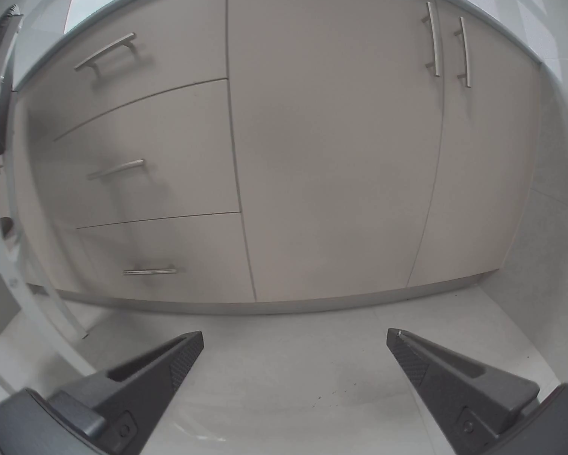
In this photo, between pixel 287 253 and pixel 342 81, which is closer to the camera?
pixel 342 81

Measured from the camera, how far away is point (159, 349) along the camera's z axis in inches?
2.47

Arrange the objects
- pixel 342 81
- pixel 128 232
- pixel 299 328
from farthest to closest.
pixel 299 328 → pixel 128 232 → pixel 342 81

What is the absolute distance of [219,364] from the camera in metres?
0.389

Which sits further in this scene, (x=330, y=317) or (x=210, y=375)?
(x=330, y=317)

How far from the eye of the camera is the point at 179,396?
30.7 cm

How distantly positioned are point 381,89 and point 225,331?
641 mm

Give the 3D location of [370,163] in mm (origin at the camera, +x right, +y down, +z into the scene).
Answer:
(148, -111, 310)

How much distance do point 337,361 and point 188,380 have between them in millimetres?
351

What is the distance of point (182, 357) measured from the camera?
0.223 feet

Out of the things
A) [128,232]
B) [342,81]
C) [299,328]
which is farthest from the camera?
[299,328]

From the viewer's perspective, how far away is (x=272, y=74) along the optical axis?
252 millimetres

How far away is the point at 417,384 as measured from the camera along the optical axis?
0.056m

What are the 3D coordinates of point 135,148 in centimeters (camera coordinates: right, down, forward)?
(-26.6, -14.2, 28.7)

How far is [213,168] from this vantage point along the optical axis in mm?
311

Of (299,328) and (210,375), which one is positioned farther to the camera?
(299,328)

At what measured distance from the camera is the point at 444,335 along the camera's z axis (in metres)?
0.389

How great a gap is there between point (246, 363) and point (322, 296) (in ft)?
0.796

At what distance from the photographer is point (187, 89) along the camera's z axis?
0.832 feet

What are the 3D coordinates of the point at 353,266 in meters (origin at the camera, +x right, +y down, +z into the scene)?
(0.150, 0.083, 0.399)

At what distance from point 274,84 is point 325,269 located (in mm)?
352

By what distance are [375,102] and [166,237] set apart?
457mm

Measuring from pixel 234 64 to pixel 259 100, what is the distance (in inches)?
2.77
